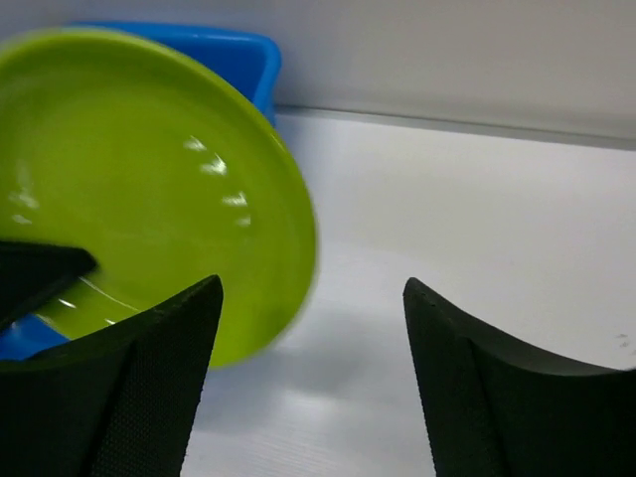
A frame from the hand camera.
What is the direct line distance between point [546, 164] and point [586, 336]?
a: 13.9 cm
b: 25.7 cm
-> b
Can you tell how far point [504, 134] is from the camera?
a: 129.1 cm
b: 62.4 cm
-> b
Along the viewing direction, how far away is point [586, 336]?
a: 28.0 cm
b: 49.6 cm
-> b
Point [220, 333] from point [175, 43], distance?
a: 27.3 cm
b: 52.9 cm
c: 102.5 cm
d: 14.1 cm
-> b
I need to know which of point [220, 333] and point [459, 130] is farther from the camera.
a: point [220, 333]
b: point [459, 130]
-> b
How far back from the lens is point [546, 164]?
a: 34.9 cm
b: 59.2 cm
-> b
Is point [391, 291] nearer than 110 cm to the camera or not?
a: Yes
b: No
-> a
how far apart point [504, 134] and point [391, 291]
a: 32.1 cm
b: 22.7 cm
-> a
